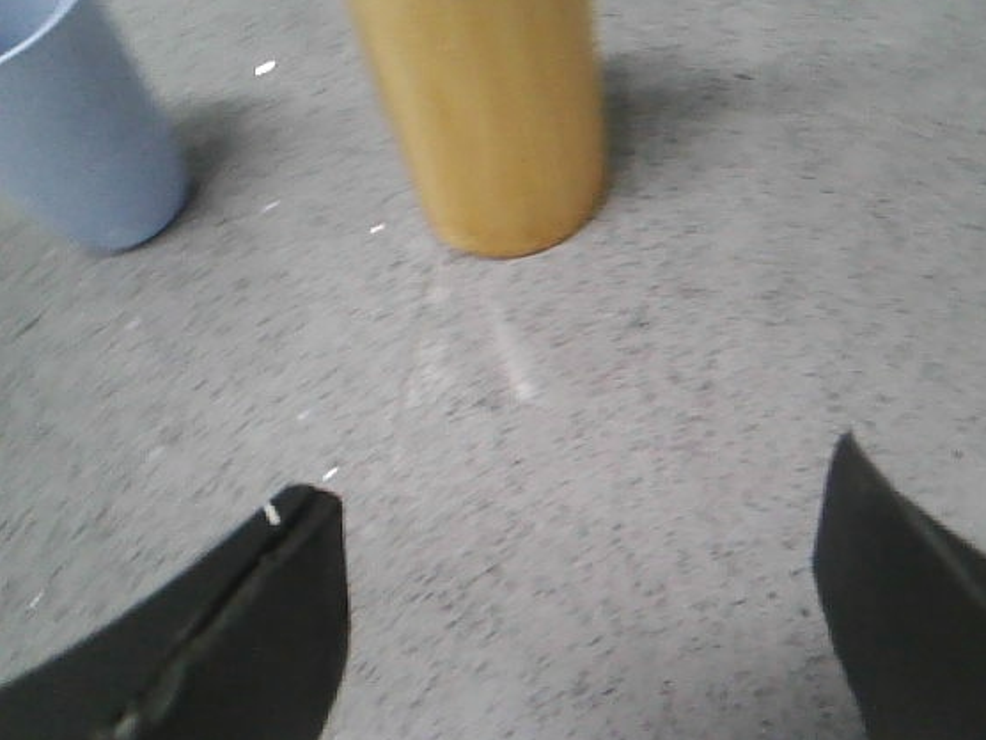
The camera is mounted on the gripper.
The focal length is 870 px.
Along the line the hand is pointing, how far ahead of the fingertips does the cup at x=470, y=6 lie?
Looks like 0.167 m.
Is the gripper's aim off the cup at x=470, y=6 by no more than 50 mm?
no
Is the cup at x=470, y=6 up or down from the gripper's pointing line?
Go up.
